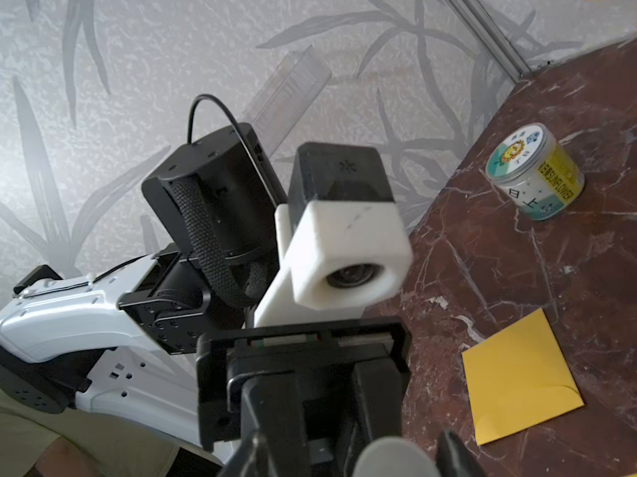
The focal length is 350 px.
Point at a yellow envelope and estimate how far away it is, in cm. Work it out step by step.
Position in the image: (519, 378)
Edge pixels: (469, 396), (562, 356)
Span in the image = √((562 − 469)² + (396 − 356)²) = 101 px
True span ≈ 10.6 cm
Distance = focal length × true span / span in the image = 350 × 10.6 / 101 = 36.7 cm
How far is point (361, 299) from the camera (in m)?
0.112
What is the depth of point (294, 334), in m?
0.157
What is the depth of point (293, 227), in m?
0.117
